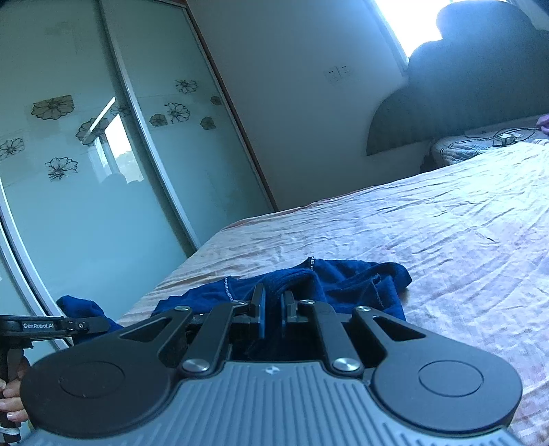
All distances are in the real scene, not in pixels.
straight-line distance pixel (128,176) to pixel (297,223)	75.5cm
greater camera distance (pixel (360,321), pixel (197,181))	pixel (197,181)
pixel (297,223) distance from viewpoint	71.0cm
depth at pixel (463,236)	31.7cm
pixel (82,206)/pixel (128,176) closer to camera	pixel (82,206)
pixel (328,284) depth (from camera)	36.8cm
